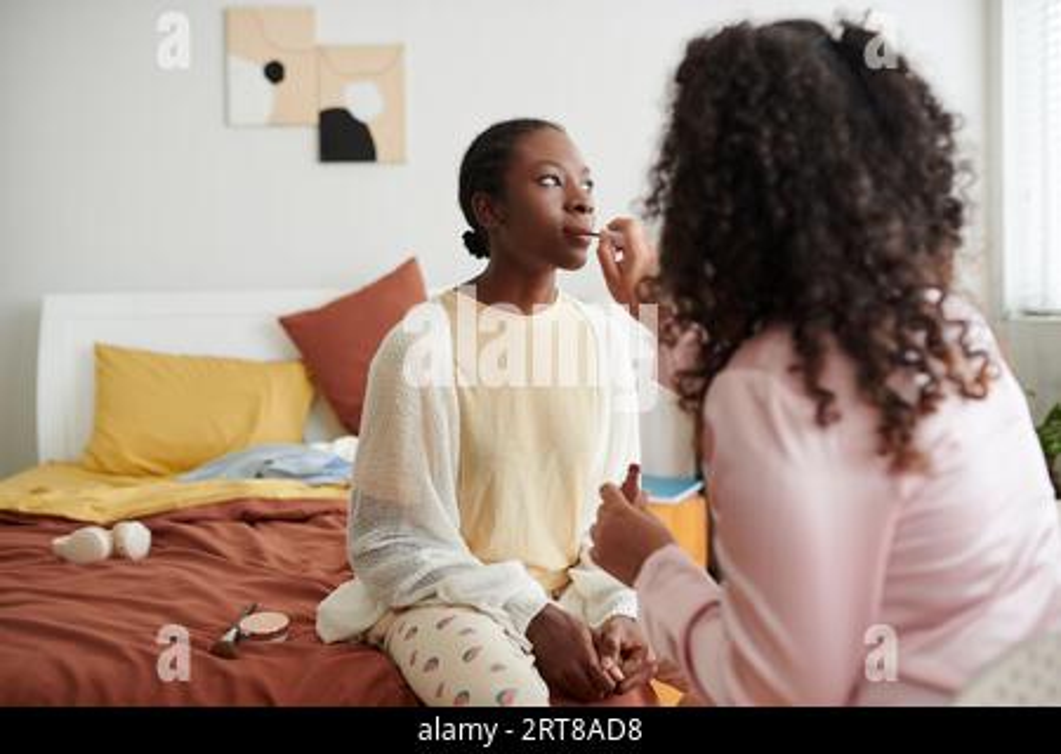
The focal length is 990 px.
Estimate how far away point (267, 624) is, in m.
1.452
